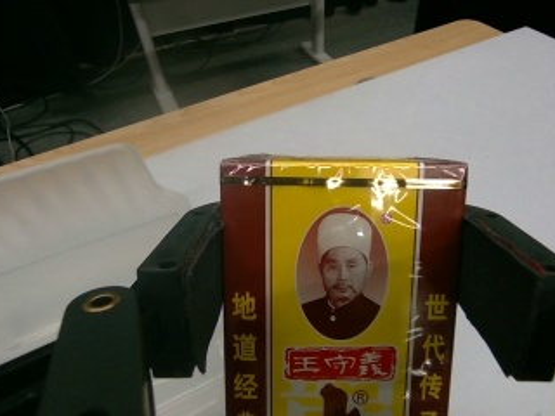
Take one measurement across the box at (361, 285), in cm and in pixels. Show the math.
Actual size ≈ 5.4 cm
Opposite edges: (226, 285), (455, 285)
Apparent size = 455 − 226 = 229 px
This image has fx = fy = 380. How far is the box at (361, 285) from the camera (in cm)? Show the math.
Depth = focal length × actual size / apparent size = 380 × 5.4 / 229 = 9.0 cm
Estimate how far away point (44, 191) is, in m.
0.21
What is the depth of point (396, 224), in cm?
8.8
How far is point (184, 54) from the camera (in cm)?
172.5
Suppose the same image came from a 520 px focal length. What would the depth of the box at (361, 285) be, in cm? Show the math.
Depth = focal length × actual size / apparent size = 520 × 5.4 / 229 = 12.3 cm
